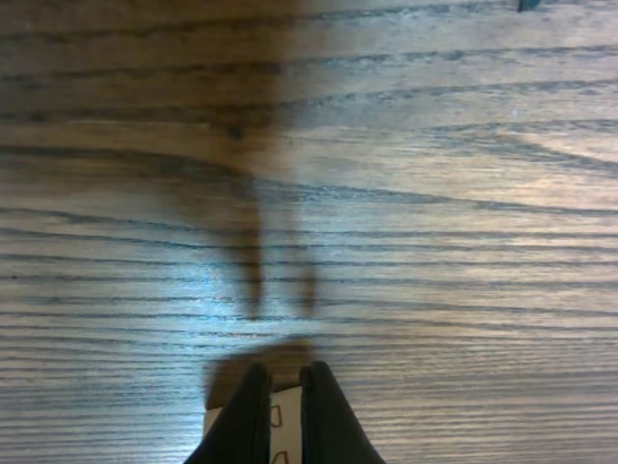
Q: please estimate depth for the point at (x=278, y=95)
[A] 7.6 centimeters
[B] 4.0 centimeters
A: A
Q: In this picture, how far from the camera is the point at (x=149, y=165)?
[A] 4.0 centimeters
[B] 7.9 centimeters
[C] 5.6 centimeters
A: B
Q: Please report the distance between the lens and the point at (x=37, y=307).
[A] 9.4 centimeters
[B] 4.7 centimeters
[C] 18.8 centimeters
[D] 37.7 centimeters
A: A
Q: Give me the depth of the point at (x=592, y=67).
[A] 12.2 centimeters
[B] 8.2 centimeters
A: B
Q: Find the distance between the point at (x=472, y=19) and the camera.
[A] 7.4 centimeters
[B] 13.3 centimeters
[C] 24.0 centimeters
A: A
Q: How far is it from the point at (x=149, y=165) over to the point at (x=592, y=67)?
[A] 12.0 centimeters
[B] 17.2 centimeters
[C] 8.4 centimeters
A: C
Q: Depth of the point at (x=328, y=372) from the viewer?
[A] 18.6 centimeters
[B] 8.8 centimeters
A: B
